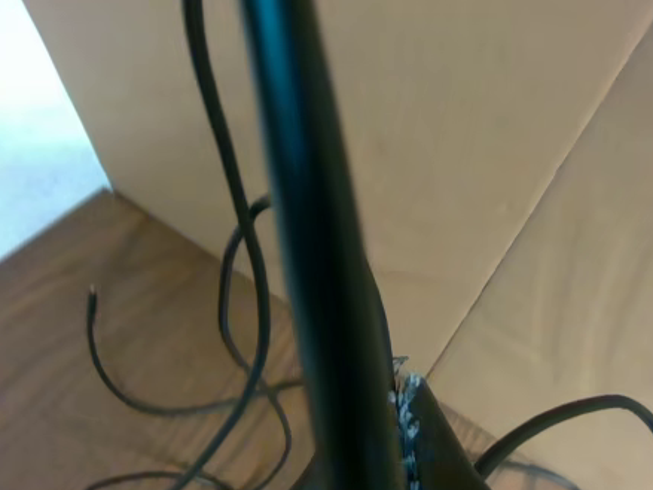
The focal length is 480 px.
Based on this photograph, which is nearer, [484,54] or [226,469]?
[484,54]

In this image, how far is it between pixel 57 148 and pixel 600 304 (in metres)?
0.495

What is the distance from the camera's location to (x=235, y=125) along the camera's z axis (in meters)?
0.335

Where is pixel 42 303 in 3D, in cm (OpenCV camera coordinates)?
(-27.4, 5.7, 50.1)

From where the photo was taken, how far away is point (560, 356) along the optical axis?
298mm

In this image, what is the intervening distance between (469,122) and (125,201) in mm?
464

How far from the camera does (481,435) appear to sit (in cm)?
43.4

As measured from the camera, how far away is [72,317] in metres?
0.495

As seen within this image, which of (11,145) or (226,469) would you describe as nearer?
(226,469)

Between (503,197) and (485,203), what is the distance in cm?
1.2

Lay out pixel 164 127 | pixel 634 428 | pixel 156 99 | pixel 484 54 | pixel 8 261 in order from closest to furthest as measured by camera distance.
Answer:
pixel 484 54 → pixel 634 428 → pixel 156 99 → pixel 164 127 → pixel 8 261

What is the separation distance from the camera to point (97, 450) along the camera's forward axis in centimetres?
42.4

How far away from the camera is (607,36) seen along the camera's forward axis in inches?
6.31

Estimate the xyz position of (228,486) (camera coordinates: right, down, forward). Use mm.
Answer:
(-81, 202, 411)

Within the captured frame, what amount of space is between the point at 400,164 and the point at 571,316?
0.133 metres

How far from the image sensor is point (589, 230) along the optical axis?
21.9cm

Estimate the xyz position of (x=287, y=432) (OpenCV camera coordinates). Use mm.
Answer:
(-33, 168, 437)

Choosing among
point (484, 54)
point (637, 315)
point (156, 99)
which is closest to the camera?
point (484, 54)

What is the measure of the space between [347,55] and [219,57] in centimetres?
9.4

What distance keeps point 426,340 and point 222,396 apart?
0.653 feet

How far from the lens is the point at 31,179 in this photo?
1.625 feet

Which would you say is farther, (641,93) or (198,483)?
(198,483)

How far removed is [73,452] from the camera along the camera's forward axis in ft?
1.388
